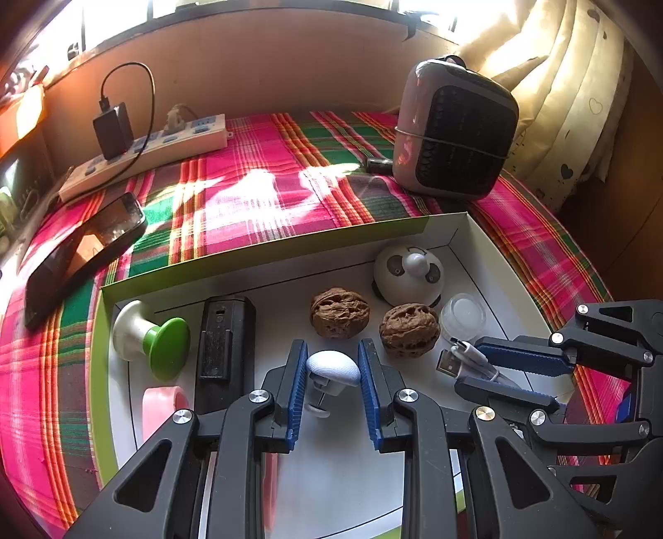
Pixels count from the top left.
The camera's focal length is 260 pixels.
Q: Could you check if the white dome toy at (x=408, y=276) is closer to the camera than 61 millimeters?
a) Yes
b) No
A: b)
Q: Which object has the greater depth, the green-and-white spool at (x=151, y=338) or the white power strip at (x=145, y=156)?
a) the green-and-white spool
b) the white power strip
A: b)
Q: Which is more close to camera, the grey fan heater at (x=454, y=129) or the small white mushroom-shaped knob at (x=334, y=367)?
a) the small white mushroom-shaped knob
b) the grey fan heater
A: a)
